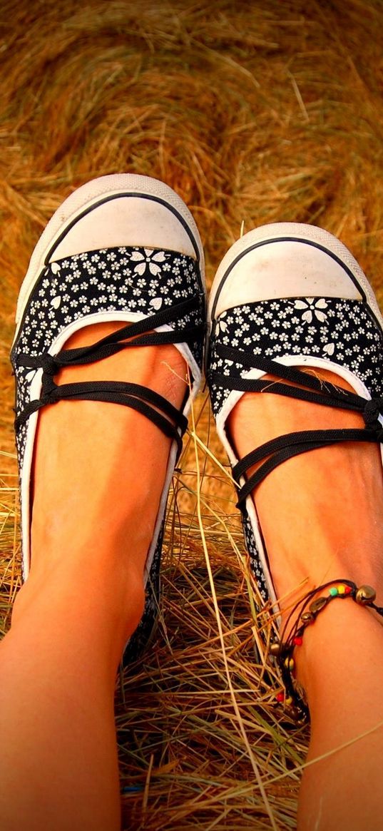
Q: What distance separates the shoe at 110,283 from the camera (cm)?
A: 51.5 centimeters
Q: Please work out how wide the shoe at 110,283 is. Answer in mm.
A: 90 millimeters
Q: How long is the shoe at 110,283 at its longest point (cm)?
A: 23.5 centimeters
